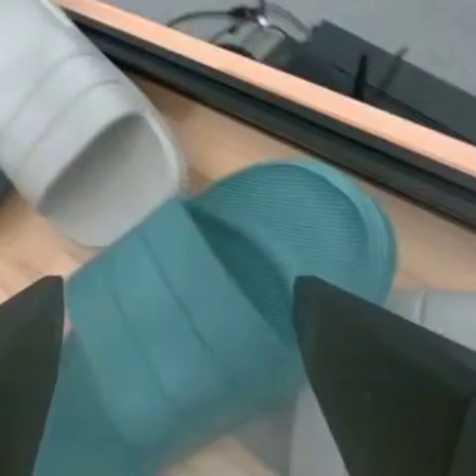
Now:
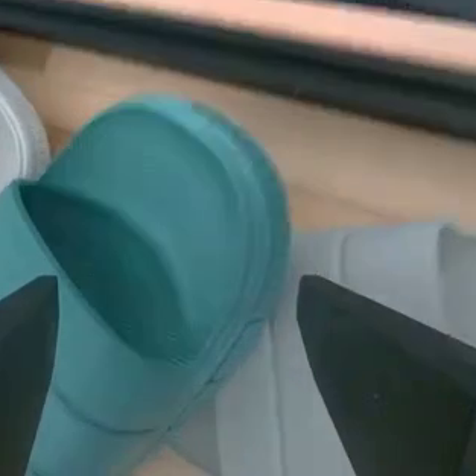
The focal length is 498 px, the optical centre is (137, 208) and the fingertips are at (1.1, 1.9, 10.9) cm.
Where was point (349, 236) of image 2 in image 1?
[428, 292]
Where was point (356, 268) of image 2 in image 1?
[433, 316]
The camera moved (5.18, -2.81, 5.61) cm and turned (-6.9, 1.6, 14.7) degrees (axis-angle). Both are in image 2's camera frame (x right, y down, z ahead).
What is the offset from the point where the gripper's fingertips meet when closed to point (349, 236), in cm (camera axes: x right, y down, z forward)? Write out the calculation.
Match in image 1: (428, 292)
Lens distortion: small
Without the rotation = (428, 292) rotated by (6.9, -1.6, -14.7) degrees = (413, 158)
Parallax in y = 158 − 236 = -78 px
Pixels from centre = 158 − 208 = -50 px
Depth = (focal length × move down − pixels from centre × move ahead) / parallax = (498 × (-2.81) − (-50) × 5.61) / (-78) = (-1399.38 − (-280.5)) / (-78) = -1118.88 / (-78) = 14.3 cm
Right of the camera = (x − centre x) × depth / focal length = (349 − 137) × 14.3 / 498 = 6.1 cm
Down from the camera = (y − centre y) × depth / focal length = (236 − 208) × 14.3 / 498 = 0.8 cm
Offset = (right, down, depth) − fingertips = (6.1, 0.8, 14.3) − (1.1, 1.9, 10.9) = (5.0, -1.1, 3.4) cm
Would the fingertips close on that exact spot? no
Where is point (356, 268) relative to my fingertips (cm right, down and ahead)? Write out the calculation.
Match in image 1: (433, 316)
Lens distortion: small
Without the rotation = (433, 316) rotated by (6.9, -1.6, -14.7) degrees = (422, 180)
Parallax in y = 180 − 268 = -88 px
Pixels from centre = 180 − 208 = -28 px
Depth = (focal length × move down − pixels from centre × move ahead) / parallax = (498 × (-2.81) − (-28) × 5.61) / (-88) = (-1399.38 − (-157.08)) / (-88) = -1242.3 / (-88) = 14.1 cm
Right of the camera = (x − centre x) × depth / focal length = (356 − 137) × 14.1 / 498 = 6.2 cm
Down from the camera = (y − centre y) × depth / focal length = (268 − 208) × 14.1 / 498 = 1.7 cm
Offset = (right, down, depth) − fingertips = (6.2, 1.7, 14.1) − (1.1, 1.9, 10.9) = (5.1, -0.2, 3.2) cm
Would the fingertips close on that exact spot? no
